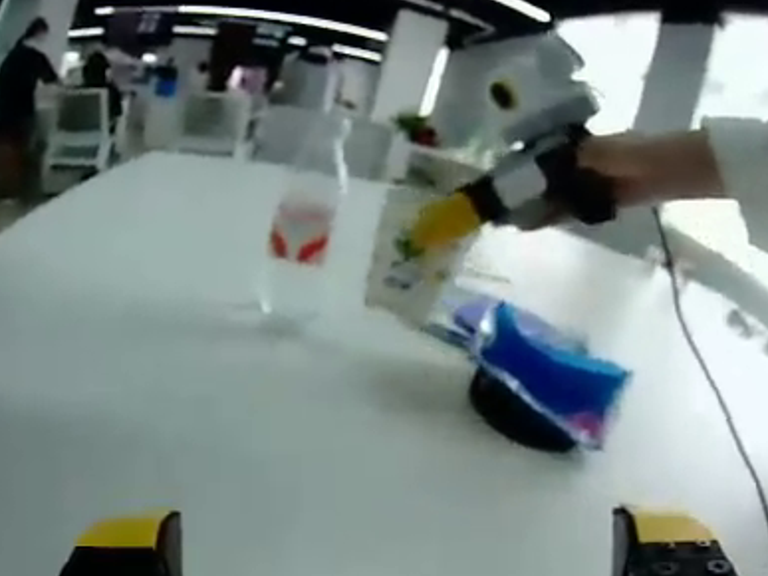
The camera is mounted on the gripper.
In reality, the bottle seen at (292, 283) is 44 mm wide.
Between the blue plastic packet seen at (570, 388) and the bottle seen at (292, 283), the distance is 235 mm.
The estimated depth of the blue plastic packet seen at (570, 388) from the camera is 308 mm.
